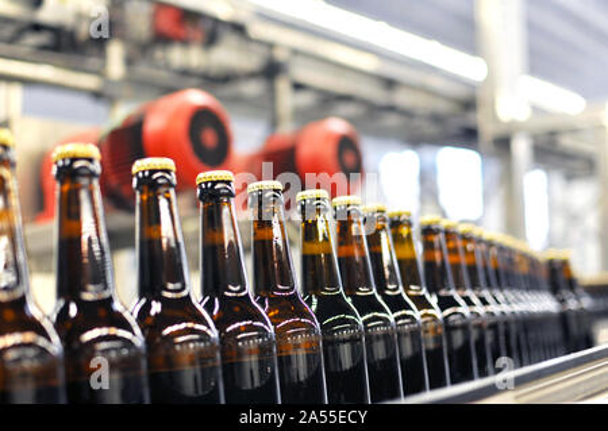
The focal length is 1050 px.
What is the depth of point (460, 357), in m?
1.004
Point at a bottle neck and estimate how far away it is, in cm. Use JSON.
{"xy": [81, 233], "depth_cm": 68.5}
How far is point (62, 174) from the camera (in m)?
0.687
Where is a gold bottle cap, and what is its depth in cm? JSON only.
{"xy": [76, 151], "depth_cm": 68.4}
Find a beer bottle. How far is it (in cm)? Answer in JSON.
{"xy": [91, 292], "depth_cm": 68.3}
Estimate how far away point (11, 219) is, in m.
0.644
